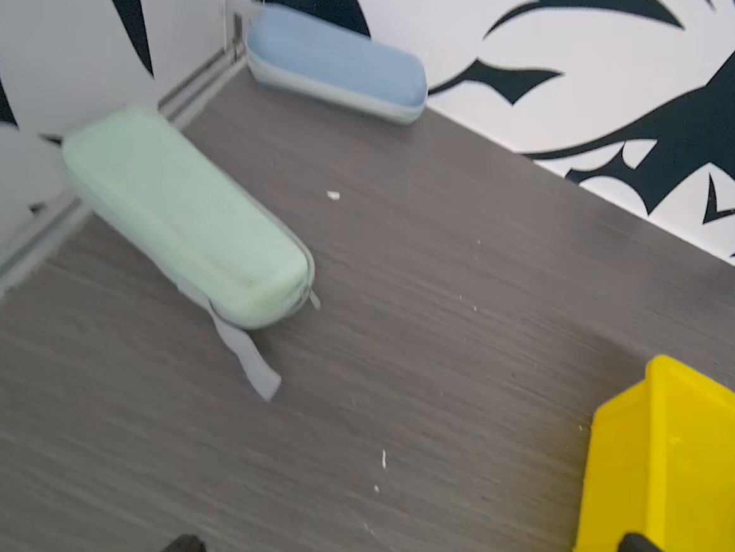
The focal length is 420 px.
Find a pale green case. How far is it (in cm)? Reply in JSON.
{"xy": [227, 252], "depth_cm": 26.7}
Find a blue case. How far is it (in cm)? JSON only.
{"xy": [311, 57], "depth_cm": 40.1}
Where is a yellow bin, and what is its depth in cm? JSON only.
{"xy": [703, 476], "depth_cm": 33.1}
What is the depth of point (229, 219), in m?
0.280
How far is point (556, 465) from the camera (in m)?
0.311
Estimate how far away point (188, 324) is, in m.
0.280
